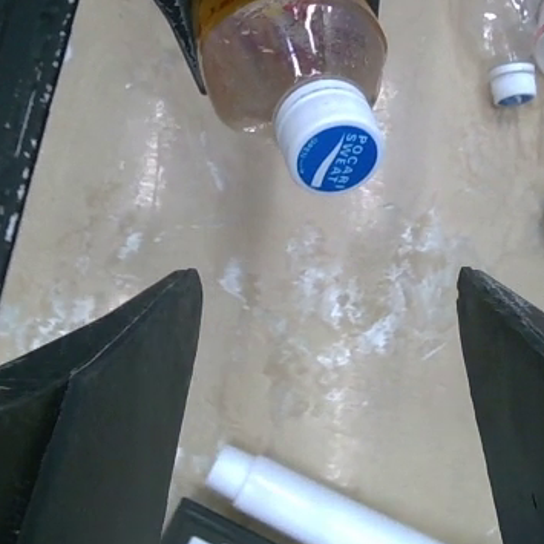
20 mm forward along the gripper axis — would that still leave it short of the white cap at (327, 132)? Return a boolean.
true
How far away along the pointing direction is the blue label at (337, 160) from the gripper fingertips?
4.4 cm
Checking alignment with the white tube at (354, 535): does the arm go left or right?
right
